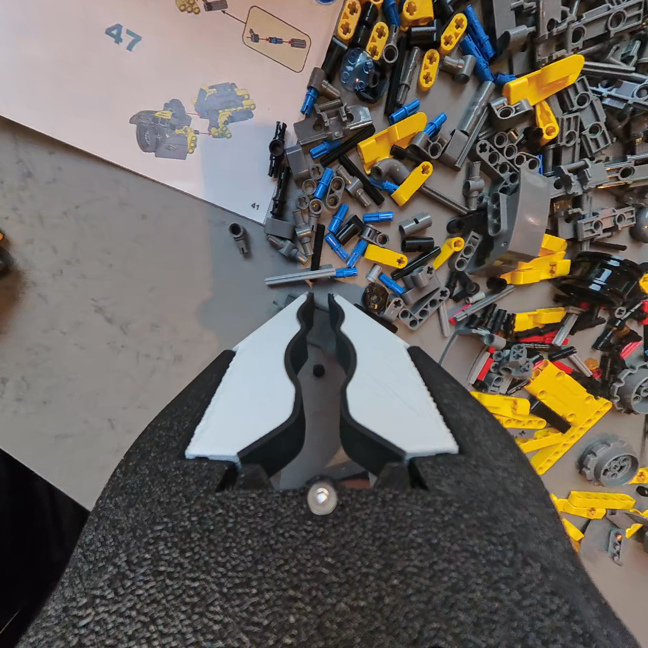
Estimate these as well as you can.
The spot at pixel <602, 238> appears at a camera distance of 6.5 inches.
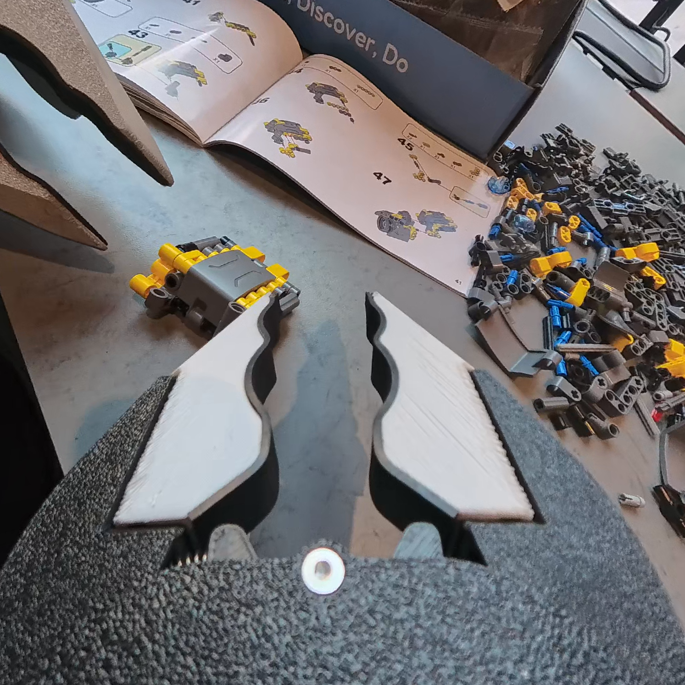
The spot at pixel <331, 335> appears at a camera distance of 7.3 inches.
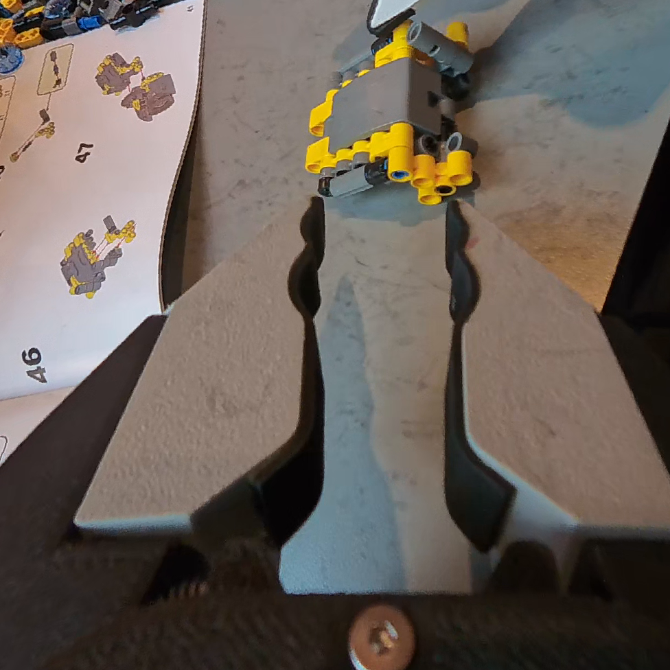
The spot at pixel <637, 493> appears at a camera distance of 2.6 inches.
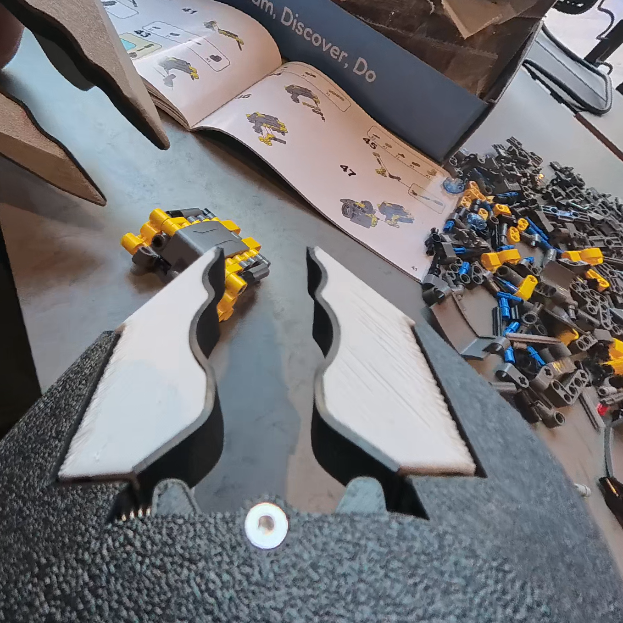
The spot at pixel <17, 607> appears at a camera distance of 1.7 inches.
